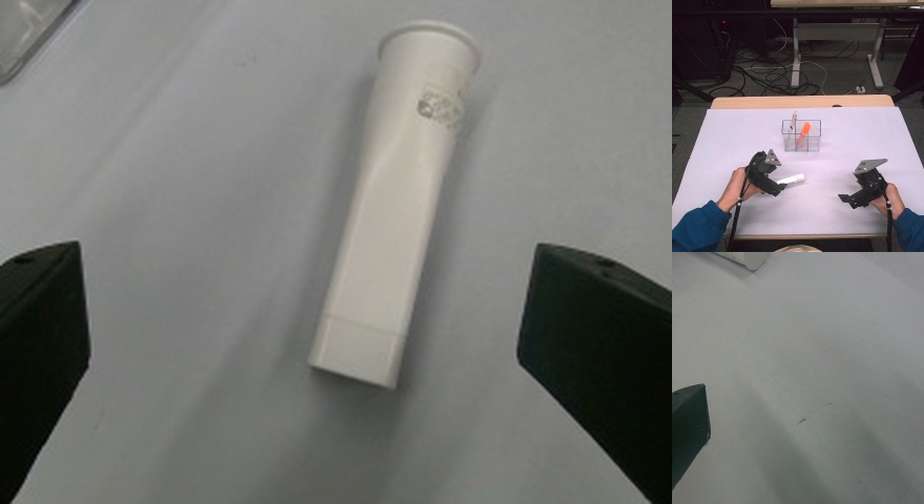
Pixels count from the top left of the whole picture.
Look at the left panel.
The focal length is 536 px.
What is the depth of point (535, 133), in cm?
15.1
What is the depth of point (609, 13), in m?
0.160
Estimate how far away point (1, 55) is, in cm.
16.4
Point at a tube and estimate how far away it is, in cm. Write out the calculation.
Position in the image: (397, 200)
Opposite edges: (347, 374), (437, 22)
Apparent size = √((437 - 347)² + (374 - 22)²) = 363 px
Actual size ≈ 9.4 cm
Distance from the camera = focal length × actual size / apparent size = 536 × 9.4 / 363 = 13.9 cm
